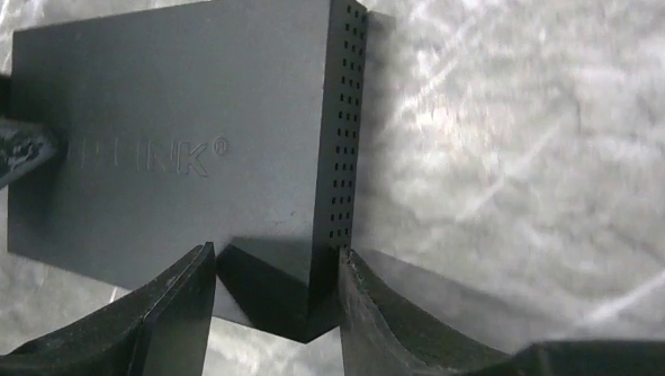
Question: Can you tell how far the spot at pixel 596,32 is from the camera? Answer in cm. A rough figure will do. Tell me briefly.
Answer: Roughly 13 cm.

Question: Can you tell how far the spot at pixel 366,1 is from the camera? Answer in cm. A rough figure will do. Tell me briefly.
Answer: Roughly 15 cm.

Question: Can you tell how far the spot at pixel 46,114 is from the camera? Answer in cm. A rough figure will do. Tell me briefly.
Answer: Roughly 19 cm.

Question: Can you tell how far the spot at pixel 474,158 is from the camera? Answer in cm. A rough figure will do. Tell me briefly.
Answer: Roughly 14 cm.

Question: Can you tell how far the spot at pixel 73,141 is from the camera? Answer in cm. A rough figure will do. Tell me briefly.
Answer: Roughly 18 cm.

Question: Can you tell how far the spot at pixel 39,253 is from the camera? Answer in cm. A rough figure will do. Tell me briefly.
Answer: Roughly 20 cm.

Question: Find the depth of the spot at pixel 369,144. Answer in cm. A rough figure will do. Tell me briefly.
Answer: Approximately 15 cm.

